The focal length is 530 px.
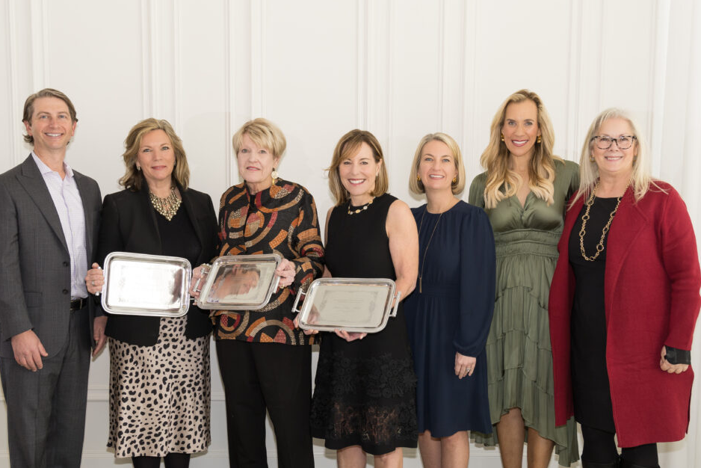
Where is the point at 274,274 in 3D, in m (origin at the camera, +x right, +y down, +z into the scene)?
(-0.35, 0.19, 2.44)

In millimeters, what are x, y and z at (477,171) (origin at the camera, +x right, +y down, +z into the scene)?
(845, -414, 3551)

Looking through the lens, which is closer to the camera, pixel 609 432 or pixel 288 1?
pixel 609 432

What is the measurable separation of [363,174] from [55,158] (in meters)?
1.56

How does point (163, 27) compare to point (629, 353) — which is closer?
point (629, 353)

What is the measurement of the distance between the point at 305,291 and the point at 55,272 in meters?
1.20

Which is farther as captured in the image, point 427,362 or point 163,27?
point 163,27

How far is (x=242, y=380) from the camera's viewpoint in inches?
101

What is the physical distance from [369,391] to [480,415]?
0.58 metres

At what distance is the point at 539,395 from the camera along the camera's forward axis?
2.68m

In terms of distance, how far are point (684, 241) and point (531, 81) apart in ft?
5.31

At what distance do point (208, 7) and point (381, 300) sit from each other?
226cm

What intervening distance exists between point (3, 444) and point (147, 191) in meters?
2.07

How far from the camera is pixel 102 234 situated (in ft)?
8.73

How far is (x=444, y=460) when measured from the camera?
2593mm

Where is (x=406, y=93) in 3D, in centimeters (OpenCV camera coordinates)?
(36, -91, 347)

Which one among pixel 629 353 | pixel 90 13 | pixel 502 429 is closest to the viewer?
pixel 629 353

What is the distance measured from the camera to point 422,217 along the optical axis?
2689mm

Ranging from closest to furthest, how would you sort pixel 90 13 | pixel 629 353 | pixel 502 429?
pixel 629 353, pixel 502 429, pixel 90 13

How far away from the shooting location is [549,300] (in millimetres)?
2573

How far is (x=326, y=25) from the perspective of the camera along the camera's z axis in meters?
3.42

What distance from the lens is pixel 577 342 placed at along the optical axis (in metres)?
2.50

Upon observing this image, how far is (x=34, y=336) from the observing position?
246 centimetres
